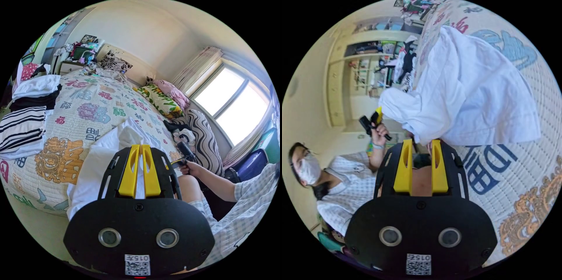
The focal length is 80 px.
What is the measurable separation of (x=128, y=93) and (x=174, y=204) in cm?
122.1

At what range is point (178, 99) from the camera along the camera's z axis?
50.70 inches

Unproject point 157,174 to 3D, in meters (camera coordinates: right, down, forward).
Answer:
(0.015, 0.031, 0.076)

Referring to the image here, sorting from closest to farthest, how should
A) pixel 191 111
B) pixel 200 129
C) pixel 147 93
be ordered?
pixel 200 129 < pixel 191 111 < pixel 147 93

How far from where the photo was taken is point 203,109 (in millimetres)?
1267

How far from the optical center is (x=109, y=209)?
4.3 centimetres

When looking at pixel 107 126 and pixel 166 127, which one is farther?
pixel 166 127

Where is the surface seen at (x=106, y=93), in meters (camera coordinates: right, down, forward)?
(-0.328, -0.466, 0.650)

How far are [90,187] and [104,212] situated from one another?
24.1 centimetres

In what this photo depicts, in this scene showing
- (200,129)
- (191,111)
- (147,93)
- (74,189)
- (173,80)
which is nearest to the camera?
(74,189)

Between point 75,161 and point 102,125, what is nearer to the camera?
point 75,161

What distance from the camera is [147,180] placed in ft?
0.23

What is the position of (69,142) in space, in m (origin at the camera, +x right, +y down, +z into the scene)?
(-0.287, -0.003, 0.253)

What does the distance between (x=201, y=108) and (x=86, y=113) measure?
5.919 feet

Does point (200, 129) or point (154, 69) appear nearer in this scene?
point (200, 129)

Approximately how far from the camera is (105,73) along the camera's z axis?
39.50 inches

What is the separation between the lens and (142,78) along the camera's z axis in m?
1.74

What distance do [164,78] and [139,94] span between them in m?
1.41

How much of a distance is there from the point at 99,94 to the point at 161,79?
2149 mm

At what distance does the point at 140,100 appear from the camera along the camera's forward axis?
3.380ft

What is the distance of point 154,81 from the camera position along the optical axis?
1.62m

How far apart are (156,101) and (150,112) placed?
0.52m

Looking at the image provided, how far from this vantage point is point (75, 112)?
333 mm
